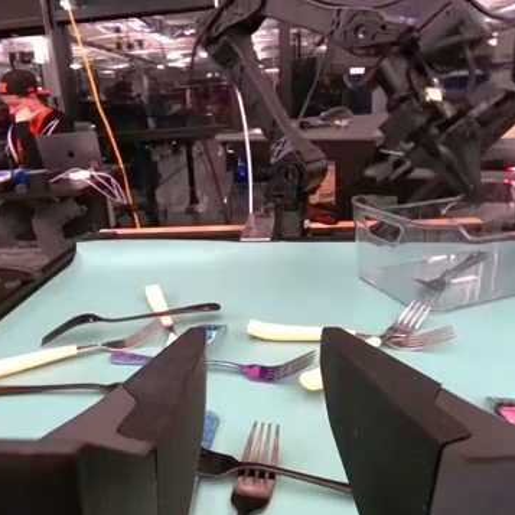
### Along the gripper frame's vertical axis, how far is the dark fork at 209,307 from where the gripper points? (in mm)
You'd move 177mm down.

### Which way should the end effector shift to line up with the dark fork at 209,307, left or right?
Left, judging by the image.

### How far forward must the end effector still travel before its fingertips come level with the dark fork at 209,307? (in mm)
396mm forward.

